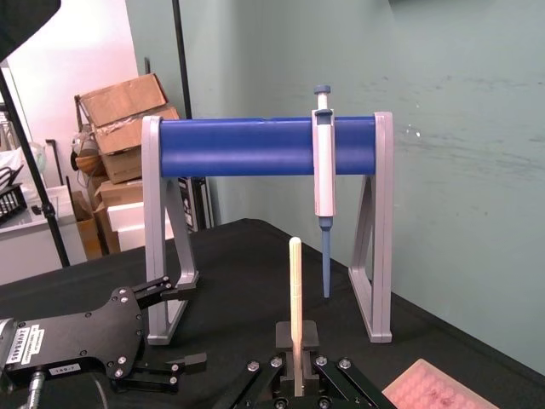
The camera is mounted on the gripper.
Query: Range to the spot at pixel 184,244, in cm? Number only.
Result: 52.1
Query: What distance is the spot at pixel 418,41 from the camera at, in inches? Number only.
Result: 26.2
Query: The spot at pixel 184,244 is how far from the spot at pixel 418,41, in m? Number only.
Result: 0.599
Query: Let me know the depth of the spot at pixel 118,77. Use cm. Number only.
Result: 228.5
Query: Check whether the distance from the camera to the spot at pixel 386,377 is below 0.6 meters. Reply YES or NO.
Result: YES
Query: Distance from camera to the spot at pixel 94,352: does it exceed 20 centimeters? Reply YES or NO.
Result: YES
